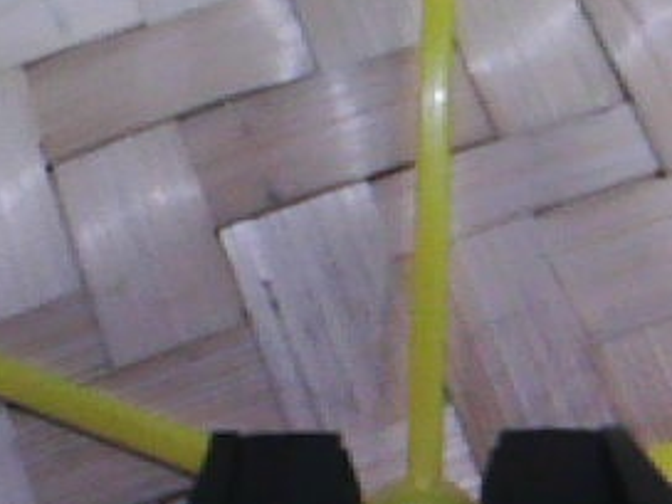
please estimate depth for point <621, 315>
(Unit: centimetres)
Answer:
14.7 centimetres
What is the depth value of point <611, 18>? (Unit: centimetres)
Answer:
15.9 centimetres
Report the point-to-point distance between point <65, 349> and point <621, 315>. (Unit: centimetres)
Answer:
6.7 centimetres
Tell me how far into the scene point <65, 349> sits, measured from the camera. (Unit: centimetres)
Answer:
14.8 centimetres
What's the depth of point <495, 53> in this frame? (Unit: centimetres)
Answer:
15.7 centimetres
Give me the depth of point <490, 235>. (Unit: centimetres)
Answer:
15.0 centimetres
What's the z-distance of point <319, 342> from the camera? (Unit: centimetres)
Answer:
14.7 centimetres
How far off is point <191, 399> from whoever took this picture? (Unit: centimetres)
Answer:
14.5 centimetres
